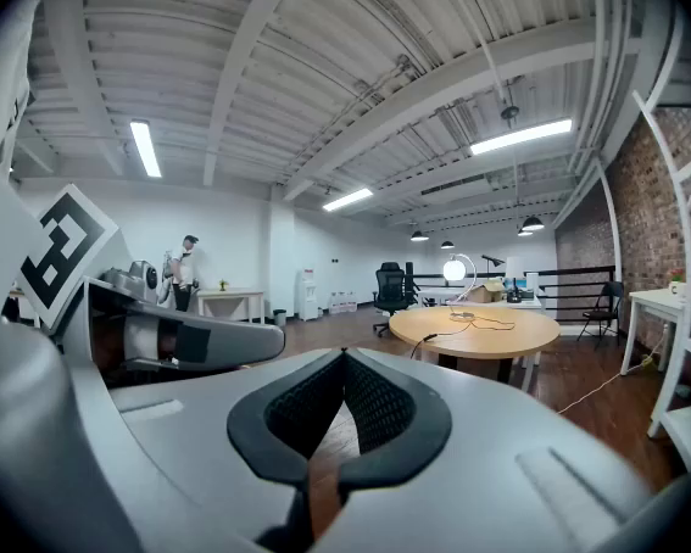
Query: Taking 670 cm as the threshold, is point column 417, row 188 beyond it from the camera? Return a boolean.
Result: false
Query: Is point column 234, row 107 further back in the scene than point column 368, row 299? Return a boolean.
Result: false
Query: Estimate depth: point column 366, row 185. Reply in plain English.
Result: 383 cm, roughly.
Query: Checking: how far is point column 466, row 183 from my camera right now? Reply in plain English.
Result: 287 cm.
Query: Work out how far point column 244, row 182 is from the camera's viewpoint. Reply in plain English.
Result: 324 cm from the camera.
Query: Distance of point column 210, row 236 from the lens? Reply in plain English.
Result: About 294 cm from the camera.
